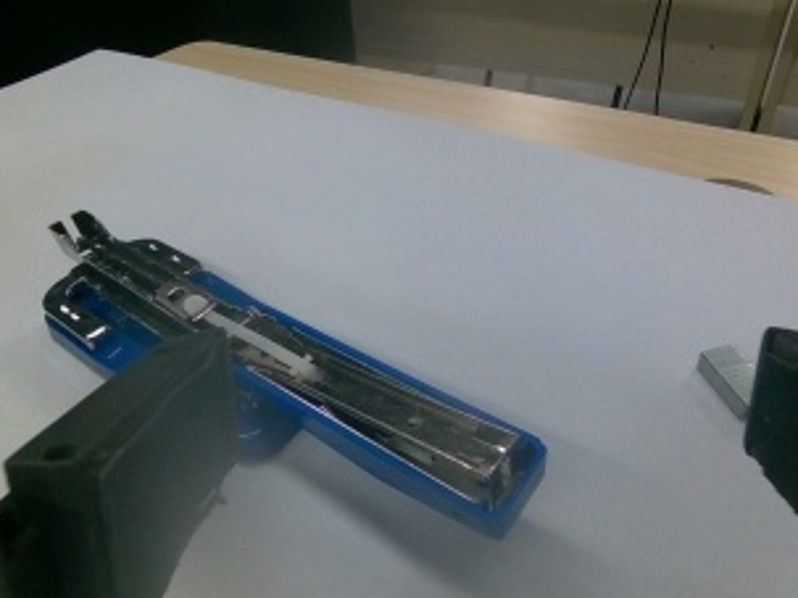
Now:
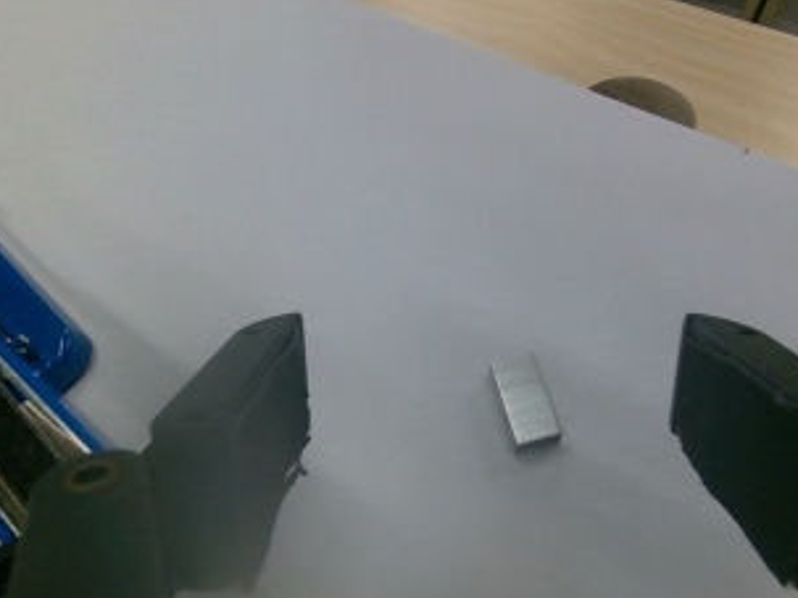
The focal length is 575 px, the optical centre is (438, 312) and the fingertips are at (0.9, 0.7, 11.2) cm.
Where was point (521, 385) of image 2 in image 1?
[732, 364]
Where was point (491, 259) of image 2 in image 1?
[671, 288]
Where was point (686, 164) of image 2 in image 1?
out of view
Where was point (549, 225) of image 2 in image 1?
[710, 265]
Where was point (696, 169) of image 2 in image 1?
out of view
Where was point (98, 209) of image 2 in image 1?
[320, 271]
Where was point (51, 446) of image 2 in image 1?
[400, 396]
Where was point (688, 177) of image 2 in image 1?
out of view
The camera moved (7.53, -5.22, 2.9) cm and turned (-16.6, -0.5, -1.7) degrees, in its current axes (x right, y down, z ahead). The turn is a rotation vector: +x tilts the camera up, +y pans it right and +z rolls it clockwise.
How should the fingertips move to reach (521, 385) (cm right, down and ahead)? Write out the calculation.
Match in image 1: (732, 364)
Lens distortion: small
Without the rotation = (732, 364) rotated by (16.6, 0.5, 1.7) degrees = (743, 205)
Disparity in x = 743 - 521 = 222 px
Pixels from centre = 743 - 438 = 305 px
Depth = (focal length · move right - pixels from centre · move ahead) / disparity = (575 · 7.53 - 305 · 2.9) / 222 = (4329.75 - 884.5) / 222 = 3445.25 / 222 = 15.5 cm
Right of the camera = (x - centre x) · depth / focal length = (521 - 438) · 15.5 / 575 = 2.2 cm
Down from the camera = (y - centre y) · depth / focal length = (385 - 312) · 15.5 / 575 = 2.0 cm
Offset = (right, down, depth) - fingertips = (2.2, 2.0, 15.5) - (0.9, 0.7, 11.2) = (1.3, 1.3, 4.3) cm
Is that point where the fingertips would close? no
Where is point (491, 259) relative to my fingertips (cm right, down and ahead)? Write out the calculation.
Match in image 1: (671, 288)
Lens distortion: small
Without the rotation = (671, 288) rotated by (16.6, 0.5, 1.7) degrees = (693, 121)
Disparity in x = 693 - 491 = 202 px
Pixels from centre = 693 - 438 = 255 px
Depth = (focal length · move right - pixels from centre · move ahead) / disparity = (575 · 7.53 - 255 · 2.9) / 202 = (4329.75 - 739.5) / 202 = 3590.25 / 202 = 17.8 cm
Right of the camera = (x - centre x) · depth / focal length = (491 - 438) · 17.8 / 575 = 1.6 cm
Down from the camera = (y - centre y) · depth / focal length = (259 - 312) · 17.8 / 575 = -1.6 cm
Offset = (right, down, depth) - fingertips = (1.6, -1.6, 17.8) - (0.9, 0.7, 11.2) = (0.7, -2.3, 6.6) cm
Is that point where the fingertips would close? no
